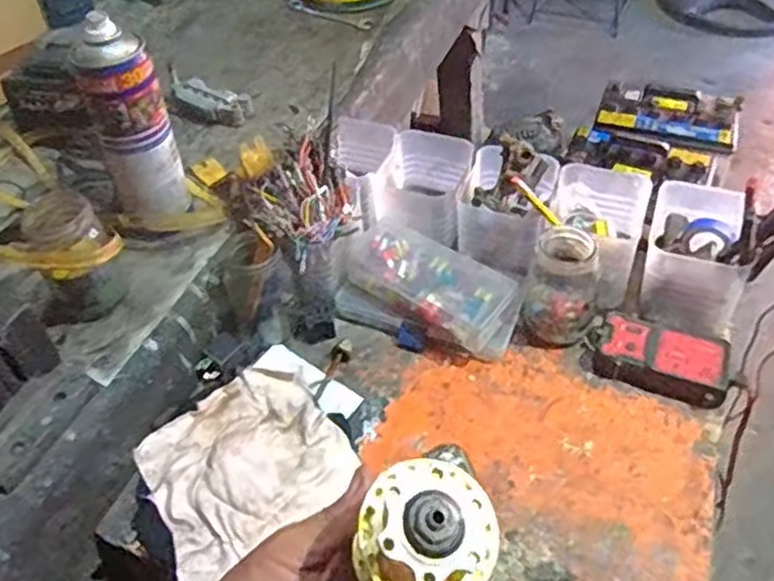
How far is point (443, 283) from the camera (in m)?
0.671
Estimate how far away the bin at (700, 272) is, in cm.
67.9
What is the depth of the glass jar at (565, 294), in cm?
65.5
